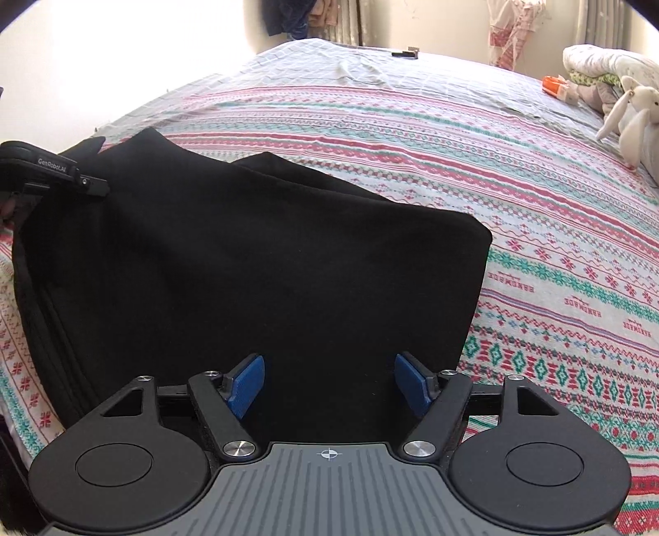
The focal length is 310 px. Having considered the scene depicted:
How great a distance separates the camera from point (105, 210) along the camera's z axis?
0.23 metres

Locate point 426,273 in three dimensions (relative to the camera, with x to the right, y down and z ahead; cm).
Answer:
(5.7, -0.7, 17.9)

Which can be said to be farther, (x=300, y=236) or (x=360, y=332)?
(x=300, y=236)

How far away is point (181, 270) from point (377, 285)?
12.7cm

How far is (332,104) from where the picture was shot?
49.3 centimetres

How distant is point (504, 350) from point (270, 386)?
14.2cm

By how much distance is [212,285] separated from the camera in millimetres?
181

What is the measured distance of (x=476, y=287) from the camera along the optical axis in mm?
180

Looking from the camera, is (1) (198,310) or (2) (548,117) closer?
(1) (198,310)

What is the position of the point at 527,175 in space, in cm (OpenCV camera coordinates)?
(24.7, -13.8, 31.3)

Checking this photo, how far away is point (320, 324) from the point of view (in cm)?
16.7

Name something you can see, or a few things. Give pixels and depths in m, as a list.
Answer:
- folded pants (267, 267): 0.190 m

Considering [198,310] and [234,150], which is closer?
[198,310]

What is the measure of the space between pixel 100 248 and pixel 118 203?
0.06 metres

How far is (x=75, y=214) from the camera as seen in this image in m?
0.22

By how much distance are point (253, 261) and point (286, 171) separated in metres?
0.13

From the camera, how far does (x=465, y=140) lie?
376mm

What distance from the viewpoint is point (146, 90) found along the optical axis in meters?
1.21
